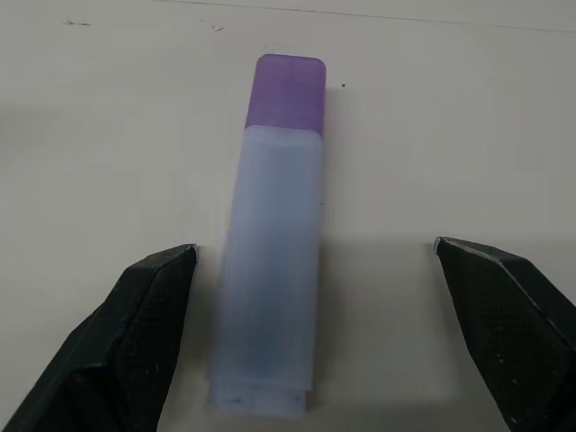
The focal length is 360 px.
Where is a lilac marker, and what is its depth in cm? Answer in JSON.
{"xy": [261, 366], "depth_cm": 7.7}
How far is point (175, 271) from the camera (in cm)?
8.0
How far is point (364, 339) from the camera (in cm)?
9.4
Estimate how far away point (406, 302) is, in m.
0.100
